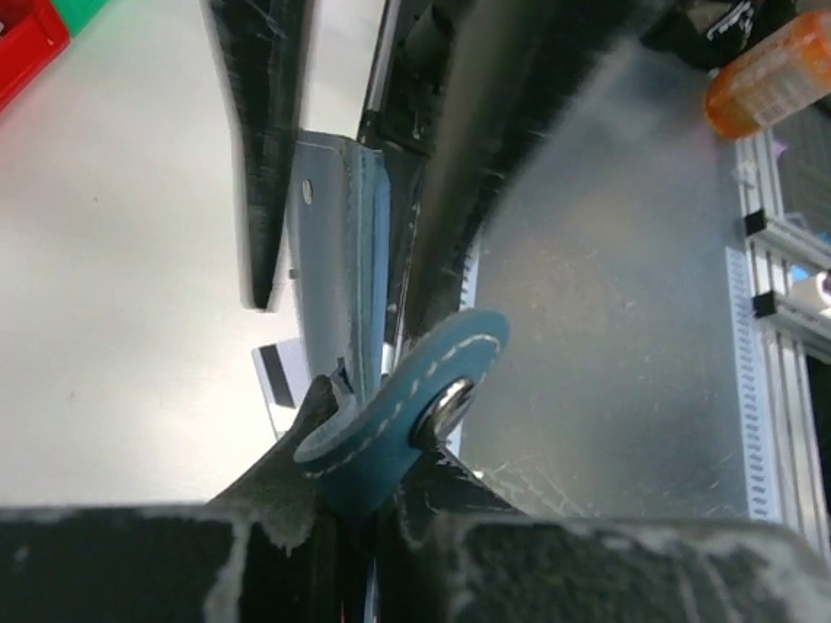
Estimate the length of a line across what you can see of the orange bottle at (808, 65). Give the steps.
True size ≈ 9.1 cm
Edges: (783, 28), (827, 93)
Apparent size = √((827 - 783)² + (93 - 28)²) = 78 px
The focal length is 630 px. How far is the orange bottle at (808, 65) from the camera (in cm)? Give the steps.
Depth = focal length × true size / apparent size = 630 × 9.1 / 78 = 73.5 cm
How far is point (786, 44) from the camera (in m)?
0.72
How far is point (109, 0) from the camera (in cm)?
47.6
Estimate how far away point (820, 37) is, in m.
0.69
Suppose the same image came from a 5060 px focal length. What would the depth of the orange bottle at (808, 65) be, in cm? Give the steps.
Depth = focal length × true size / apparent size = 5060 × 9.1 / 78 = 590.3 cm
